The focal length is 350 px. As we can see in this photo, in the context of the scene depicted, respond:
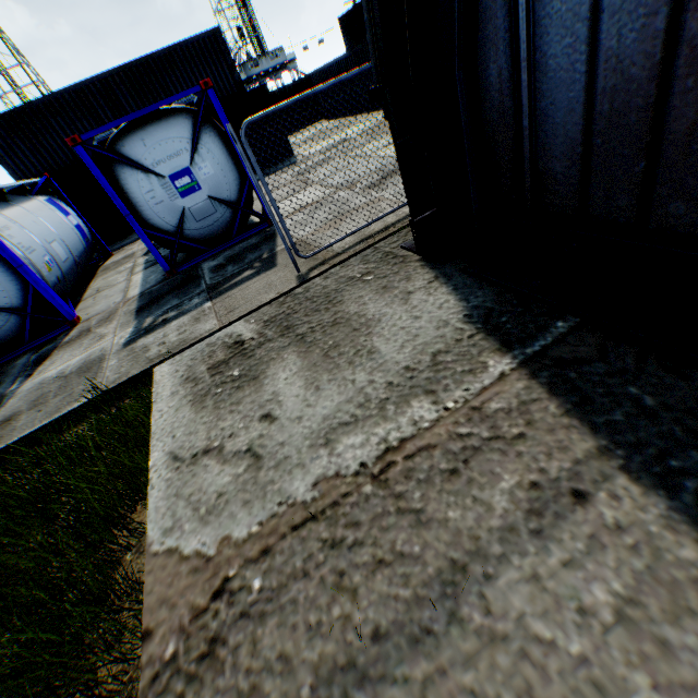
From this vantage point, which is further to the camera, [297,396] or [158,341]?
[158,341]

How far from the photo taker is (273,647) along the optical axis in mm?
1496

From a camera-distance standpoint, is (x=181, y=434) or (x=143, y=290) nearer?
(x=181, y=434)

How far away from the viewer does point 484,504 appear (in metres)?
1.64

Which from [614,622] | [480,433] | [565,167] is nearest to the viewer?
[614,622]

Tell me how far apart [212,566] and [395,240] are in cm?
368

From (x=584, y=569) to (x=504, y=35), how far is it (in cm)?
288

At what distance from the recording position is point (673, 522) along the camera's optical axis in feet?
4.44

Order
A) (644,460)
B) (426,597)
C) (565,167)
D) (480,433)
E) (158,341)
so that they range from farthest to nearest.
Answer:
(158,341), (565,167), (480,433), (644,460), (426,597)

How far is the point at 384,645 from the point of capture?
1374mm

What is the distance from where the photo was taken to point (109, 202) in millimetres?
15359

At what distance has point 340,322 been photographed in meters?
3.27

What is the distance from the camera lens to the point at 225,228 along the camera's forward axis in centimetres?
858

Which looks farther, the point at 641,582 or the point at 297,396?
the point at 297,396

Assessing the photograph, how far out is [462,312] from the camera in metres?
2.76

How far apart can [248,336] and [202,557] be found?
219 centimetres

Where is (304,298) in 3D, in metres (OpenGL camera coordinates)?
(-0.49, 0.57, -3.90)

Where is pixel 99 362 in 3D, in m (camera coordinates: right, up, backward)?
(-4.17, -0.23, -5.84)

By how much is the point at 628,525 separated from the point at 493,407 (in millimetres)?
774

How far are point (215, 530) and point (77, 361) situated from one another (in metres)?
5.89

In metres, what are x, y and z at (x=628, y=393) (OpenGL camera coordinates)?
(1.45, -0.23, -1.81)

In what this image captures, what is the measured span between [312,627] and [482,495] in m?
0.95

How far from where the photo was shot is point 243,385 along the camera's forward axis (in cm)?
303
